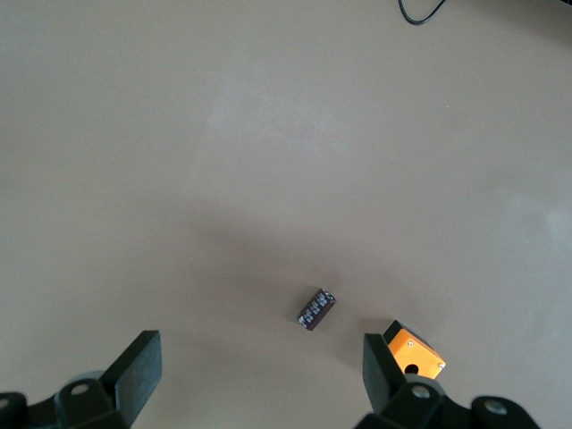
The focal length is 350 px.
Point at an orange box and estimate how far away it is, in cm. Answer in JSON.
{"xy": [420, 354], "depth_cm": 50.0}
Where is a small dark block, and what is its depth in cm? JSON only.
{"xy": [317, 309], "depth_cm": 52.3}
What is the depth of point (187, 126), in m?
0.51
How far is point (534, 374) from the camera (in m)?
0.57
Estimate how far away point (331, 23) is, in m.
0.49
